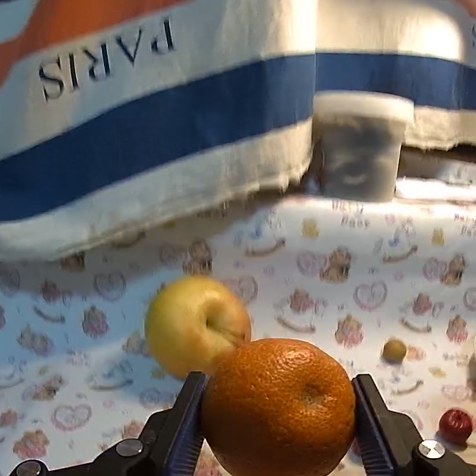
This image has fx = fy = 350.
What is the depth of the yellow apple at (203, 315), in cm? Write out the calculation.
Actual size ≈ 8.5 cm
Edges: (154, 358), (231, 292)
Size in the image = √((231 - 154)² + (358 - 292)²) = 101 px
Depth = focal length · actual size / size in the image = 350 · 8.5 / 101 = 29.5 cm
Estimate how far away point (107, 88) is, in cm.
23.4
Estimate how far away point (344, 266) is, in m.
0.341
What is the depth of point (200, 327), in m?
0.268
